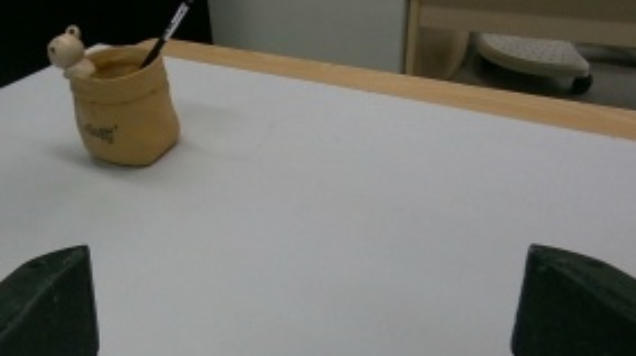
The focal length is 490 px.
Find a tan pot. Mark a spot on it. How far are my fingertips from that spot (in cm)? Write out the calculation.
Where the fingertips would meet: at (299, 264), depth ≈ 11.2 cm
Tan pot: at (122, 113), depth ≈ 37.3 cm
Forward = object depth - fingertip depth = 37.3 - 11.2 = 26.1 cm
Right of the fingertips ≈ -11.4 cm
Down from the fingertips ≈ -10.0 cm
Straight-line distance = sqrt(forward^2 + right^2 + down^2) = sqrt(26.1^2 + (-11.4)^2 + (-10.0)^2) = 30.2 cm
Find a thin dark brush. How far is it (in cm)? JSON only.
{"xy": [174, 23], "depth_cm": 37.3}
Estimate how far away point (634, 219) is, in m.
0.298
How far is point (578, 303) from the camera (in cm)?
8.1
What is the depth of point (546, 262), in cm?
8.8
